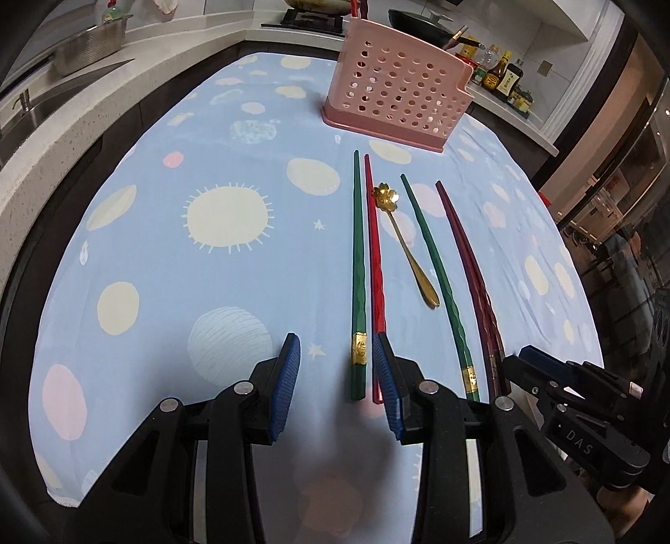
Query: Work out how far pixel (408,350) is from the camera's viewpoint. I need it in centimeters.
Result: 15.7 centimeters.
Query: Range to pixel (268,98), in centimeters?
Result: 28.5 centimeters.
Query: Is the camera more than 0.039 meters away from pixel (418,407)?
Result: Yes.
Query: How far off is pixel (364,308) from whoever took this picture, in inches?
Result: 6.5 inches.
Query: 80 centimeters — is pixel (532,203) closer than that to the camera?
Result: Yes.
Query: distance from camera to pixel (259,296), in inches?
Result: 5.9 inches.
